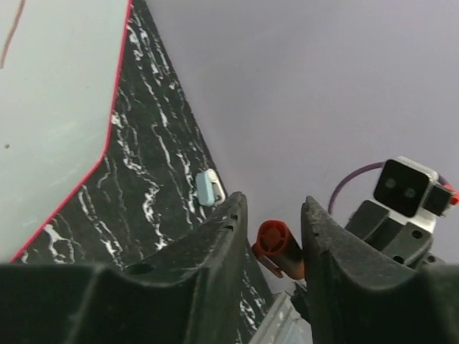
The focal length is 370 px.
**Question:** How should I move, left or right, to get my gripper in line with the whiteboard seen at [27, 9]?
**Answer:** Looks like left.

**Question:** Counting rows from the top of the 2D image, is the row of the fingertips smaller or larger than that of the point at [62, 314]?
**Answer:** The row number is smaller for the fingertips.

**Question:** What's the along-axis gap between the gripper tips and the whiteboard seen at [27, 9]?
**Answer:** About 115 mm along the axis.

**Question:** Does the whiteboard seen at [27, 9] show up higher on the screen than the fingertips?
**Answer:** Yes.

